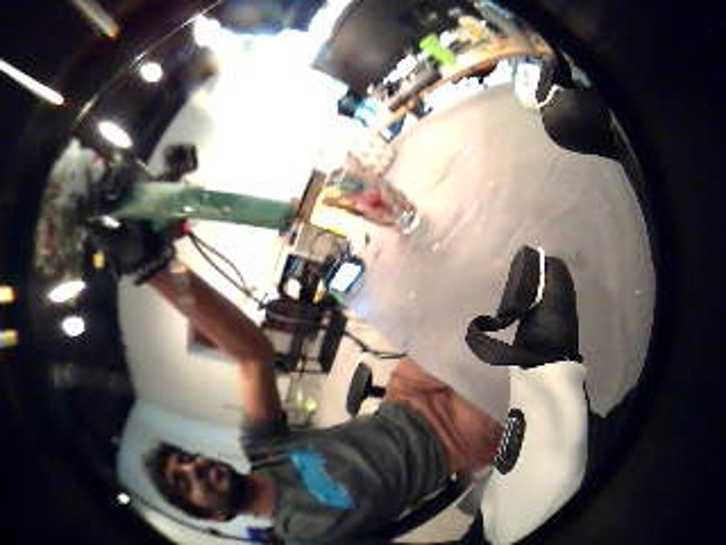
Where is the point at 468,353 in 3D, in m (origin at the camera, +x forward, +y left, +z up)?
(0.245, -0.195, -0.114)

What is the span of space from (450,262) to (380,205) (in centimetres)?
19.2

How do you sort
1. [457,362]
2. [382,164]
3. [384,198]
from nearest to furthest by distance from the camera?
[457,362] < [384,198] < [382,164]

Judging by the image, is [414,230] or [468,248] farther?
[414,230]

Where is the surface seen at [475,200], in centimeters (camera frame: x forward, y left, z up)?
(29.1, -25.7, 17.3)

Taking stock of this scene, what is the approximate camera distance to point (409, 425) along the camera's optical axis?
1.190 feet

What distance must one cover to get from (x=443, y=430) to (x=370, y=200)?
595 mm

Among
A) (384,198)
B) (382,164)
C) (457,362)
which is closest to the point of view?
(457,362)

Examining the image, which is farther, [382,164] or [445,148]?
[382,164]

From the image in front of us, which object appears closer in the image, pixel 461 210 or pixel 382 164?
pixel 461 210

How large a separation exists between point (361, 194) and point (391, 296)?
0.259 m

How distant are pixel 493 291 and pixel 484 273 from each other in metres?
0.037

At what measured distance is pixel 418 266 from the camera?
39.5cm

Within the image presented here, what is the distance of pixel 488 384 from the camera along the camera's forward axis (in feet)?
0.650

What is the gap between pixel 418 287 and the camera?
0.380 metres

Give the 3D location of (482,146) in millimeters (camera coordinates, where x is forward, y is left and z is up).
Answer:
(275, -311, 327)

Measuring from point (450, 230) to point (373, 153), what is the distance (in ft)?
1.562

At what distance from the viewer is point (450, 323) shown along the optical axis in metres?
0.292

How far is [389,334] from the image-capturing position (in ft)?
1.363

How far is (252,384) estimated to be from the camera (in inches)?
12.12

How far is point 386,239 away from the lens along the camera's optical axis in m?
0.530

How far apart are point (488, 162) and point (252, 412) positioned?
754 mm

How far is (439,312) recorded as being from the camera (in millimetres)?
319
